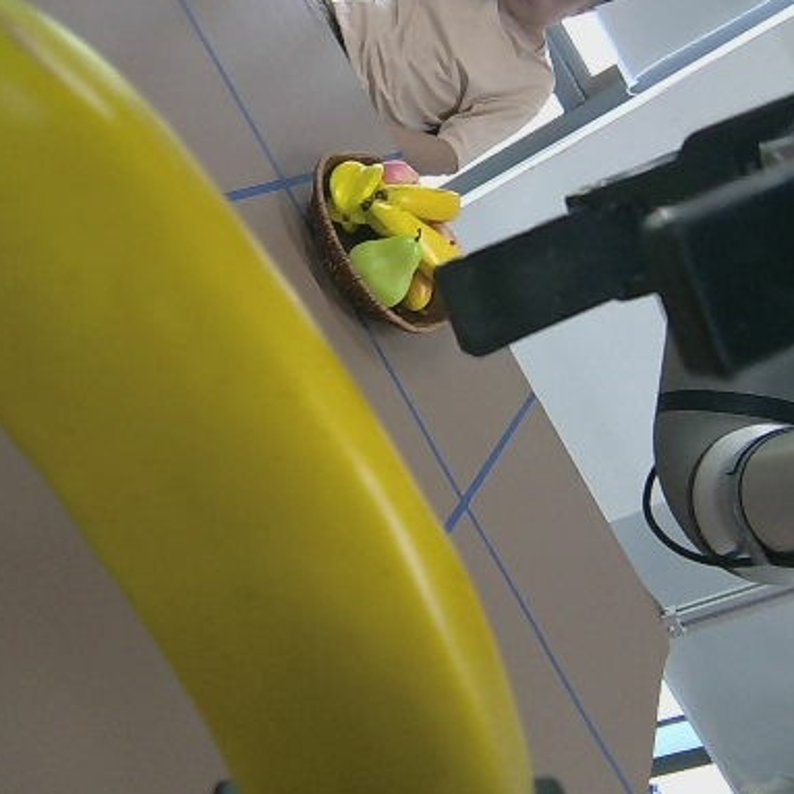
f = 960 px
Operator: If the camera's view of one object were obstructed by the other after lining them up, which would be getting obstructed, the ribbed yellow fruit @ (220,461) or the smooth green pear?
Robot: The smooth green pear
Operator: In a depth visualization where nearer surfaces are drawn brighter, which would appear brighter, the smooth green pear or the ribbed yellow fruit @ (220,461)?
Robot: The ribbed yellow fruit
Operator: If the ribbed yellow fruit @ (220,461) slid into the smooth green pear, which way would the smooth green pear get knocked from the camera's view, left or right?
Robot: Right
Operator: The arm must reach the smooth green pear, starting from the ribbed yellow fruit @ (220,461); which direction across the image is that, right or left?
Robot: Right
